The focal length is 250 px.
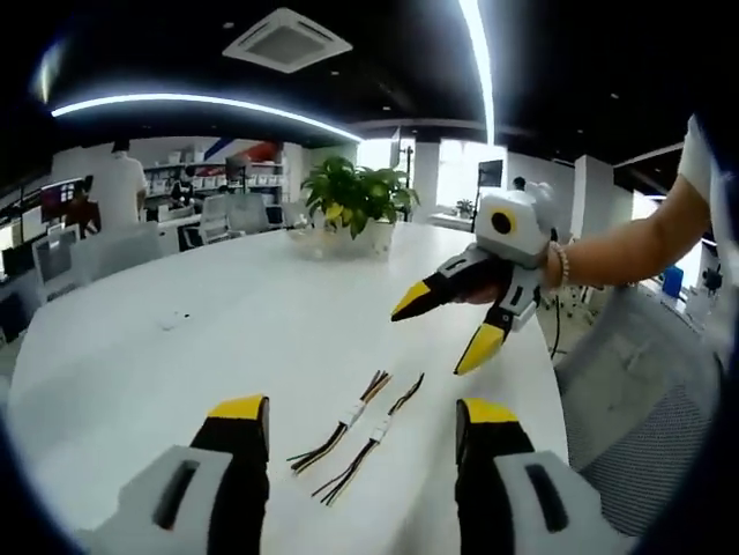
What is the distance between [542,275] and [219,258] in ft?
2.805

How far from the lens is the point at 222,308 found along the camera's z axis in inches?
15.83

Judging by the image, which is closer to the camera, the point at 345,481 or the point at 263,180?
the point at 345,481

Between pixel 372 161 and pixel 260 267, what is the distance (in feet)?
19.505

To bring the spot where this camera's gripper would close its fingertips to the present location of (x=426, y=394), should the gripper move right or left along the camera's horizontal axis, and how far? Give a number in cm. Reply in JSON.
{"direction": "right", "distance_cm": 7.0}

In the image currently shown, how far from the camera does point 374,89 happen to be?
3109 millimetres

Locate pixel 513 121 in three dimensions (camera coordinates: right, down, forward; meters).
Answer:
(2.815, -3.166, 3.211)

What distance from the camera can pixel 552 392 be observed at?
23.0cm

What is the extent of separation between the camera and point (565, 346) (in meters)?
1.614

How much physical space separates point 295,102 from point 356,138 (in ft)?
7.614

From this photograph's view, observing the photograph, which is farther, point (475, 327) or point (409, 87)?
point (409, 87)

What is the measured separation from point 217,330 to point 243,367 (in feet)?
0.366

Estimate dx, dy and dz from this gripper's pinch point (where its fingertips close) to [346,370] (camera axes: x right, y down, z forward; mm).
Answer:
(-21, 50, 158)

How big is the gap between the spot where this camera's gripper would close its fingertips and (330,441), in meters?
0.107

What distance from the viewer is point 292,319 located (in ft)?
1.279

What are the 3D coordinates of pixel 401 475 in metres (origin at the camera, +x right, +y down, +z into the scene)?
(0.029, 0.154, 0.155)

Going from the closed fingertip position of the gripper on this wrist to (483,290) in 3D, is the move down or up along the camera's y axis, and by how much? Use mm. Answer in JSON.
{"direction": "up", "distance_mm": 47}

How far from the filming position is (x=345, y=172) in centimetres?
67.8

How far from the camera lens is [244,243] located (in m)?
0.946

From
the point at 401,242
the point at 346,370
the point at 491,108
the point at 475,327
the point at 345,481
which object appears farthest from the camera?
the point at 491,108

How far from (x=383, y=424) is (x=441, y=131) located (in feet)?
19.846

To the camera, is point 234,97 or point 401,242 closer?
point 401,242

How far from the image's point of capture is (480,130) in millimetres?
4152

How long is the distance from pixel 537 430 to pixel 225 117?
5985 mm

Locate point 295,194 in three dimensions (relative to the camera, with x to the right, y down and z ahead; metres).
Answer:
(-2.006, -2.611, 6.321)

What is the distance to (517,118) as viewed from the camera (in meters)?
3.021

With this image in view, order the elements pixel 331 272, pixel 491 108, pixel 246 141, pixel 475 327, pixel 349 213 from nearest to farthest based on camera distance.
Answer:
pixel 475 327
pixel 331 272
pixel 349 213
pixel 491 108
pixel 246 141
